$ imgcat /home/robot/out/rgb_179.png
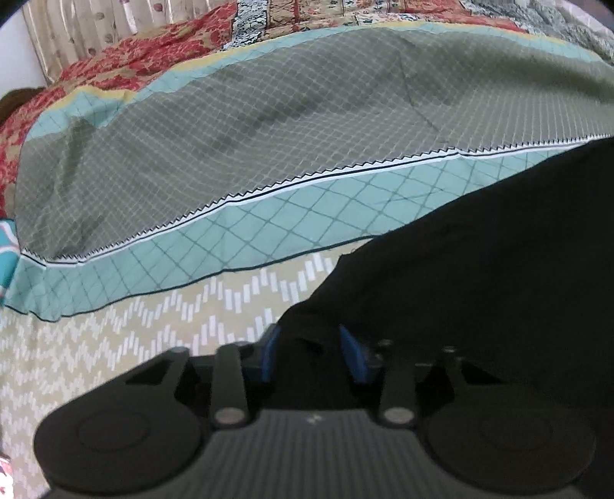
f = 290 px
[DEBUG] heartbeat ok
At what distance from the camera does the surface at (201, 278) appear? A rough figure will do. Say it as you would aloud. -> Twenty-two centimetres
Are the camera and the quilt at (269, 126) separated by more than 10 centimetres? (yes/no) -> Yes
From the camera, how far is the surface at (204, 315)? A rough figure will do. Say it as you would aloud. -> Twenty centimetres
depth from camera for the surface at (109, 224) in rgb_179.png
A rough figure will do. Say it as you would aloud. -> Thirty-one centimetres
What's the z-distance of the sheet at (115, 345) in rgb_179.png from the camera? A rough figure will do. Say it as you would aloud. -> Twenty centimetres
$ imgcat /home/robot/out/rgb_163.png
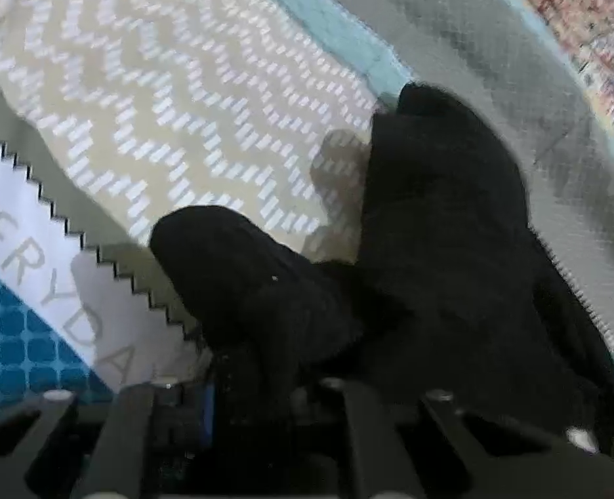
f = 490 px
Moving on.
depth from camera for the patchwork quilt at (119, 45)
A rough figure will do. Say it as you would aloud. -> Twenty-six centimetres
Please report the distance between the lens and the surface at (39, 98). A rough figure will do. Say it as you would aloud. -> Twenty centimetres
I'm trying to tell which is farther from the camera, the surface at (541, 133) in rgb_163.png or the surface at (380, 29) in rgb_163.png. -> The surface at (541, 133) in rgb_163.png
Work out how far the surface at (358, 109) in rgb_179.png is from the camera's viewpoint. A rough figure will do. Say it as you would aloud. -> Thirty-three centimetres
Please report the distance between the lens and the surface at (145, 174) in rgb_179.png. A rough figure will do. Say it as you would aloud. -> Thirty-three centimetres
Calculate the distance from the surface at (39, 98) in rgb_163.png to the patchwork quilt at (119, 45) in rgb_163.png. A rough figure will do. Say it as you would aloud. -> Eight centimetres
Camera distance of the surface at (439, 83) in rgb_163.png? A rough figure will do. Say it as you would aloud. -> Fifty centimetres
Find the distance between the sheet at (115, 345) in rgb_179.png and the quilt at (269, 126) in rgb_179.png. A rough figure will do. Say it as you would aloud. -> Thirty centimetres
